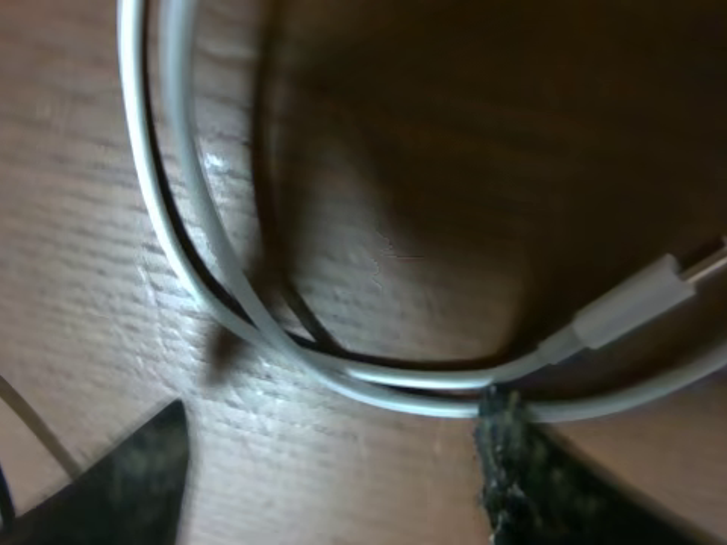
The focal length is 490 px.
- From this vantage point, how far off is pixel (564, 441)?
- 0.103 meters
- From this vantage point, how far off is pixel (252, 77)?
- 0.073 meters
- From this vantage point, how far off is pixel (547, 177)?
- 0.078 meters
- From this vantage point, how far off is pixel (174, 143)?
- 0.078 meters
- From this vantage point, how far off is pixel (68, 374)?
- 0.102 meters
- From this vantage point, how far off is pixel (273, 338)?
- 0.093 meters
